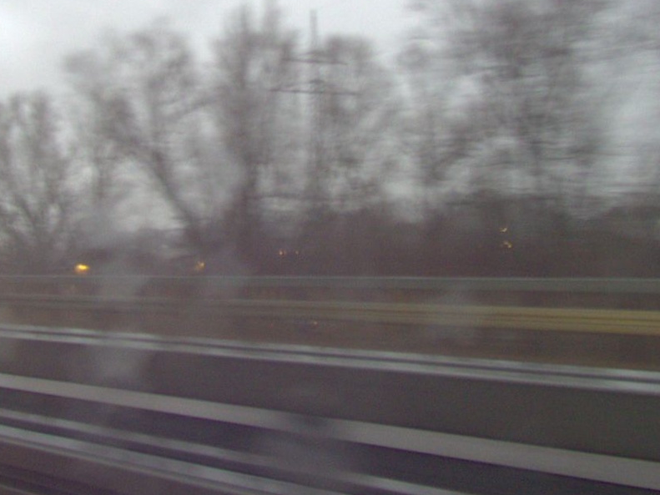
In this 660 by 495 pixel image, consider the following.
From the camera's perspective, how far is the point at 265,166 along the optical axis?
136 ft

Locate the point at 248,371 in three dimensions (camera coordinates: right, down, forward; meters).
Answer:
(-1.12, 1.63, 11.24)

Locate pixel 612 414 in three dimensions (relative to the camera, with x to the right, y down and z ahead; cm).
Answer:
(366, 217, 1204)

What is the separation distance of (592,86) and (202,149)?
642 inches

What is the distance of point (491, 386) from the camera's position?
505 inches

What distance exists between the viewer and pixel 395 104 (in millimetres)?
50581

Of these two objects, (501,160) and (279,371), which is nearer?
(279,371)

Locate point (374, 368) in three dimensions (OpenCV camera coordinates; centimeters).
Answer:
(57, 163, 1189)

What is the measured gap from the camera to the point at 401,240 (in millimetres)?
18896

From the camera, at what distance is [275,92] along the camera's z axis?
153 ft

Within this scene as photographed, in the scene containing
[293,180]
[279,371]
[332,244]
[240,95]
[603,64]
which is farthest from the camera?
[240,95]

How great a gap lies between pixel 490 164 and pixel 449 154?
5.51ft

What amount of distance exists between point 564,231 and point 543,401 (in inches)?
941

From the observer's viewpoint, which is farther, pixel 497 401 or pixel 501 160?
pixel 501 160

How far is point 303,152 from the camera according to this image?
126 feet

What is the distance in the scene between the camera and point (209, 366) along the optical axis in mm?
11558

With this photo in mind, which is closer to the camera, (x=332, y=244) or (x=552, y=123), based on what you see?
(x=332, y=244)

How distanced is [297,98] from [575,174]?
18.3 meters

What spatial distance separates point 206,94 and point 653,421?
29346 mm

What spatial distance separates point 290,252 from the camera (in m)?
19.7

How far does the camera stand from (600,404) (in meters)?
12.1

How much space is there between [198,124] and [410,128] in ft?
41.2

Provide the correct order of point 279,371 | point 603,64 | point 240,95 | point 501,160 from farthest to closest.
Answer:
1. point 240,95
2. point 501,160
3. point 603,64
4. point 279,371
